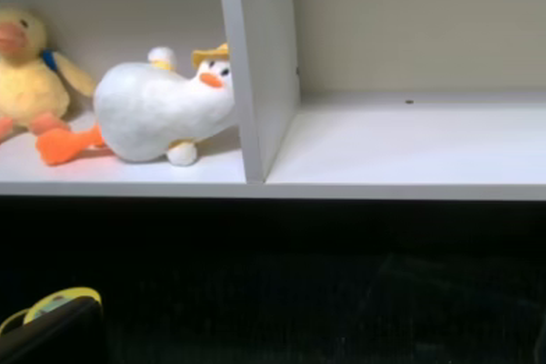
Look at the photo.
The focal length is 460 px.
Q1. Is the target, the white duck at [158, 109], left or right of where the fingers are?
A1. left

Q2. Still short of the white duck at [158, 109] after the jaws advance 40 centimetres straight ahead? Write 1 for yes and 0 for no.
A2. 0

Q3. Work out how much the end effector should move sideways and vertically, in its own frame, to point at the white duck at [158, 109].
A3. left by 12.4 centimetres; down by 4.5 centimetres

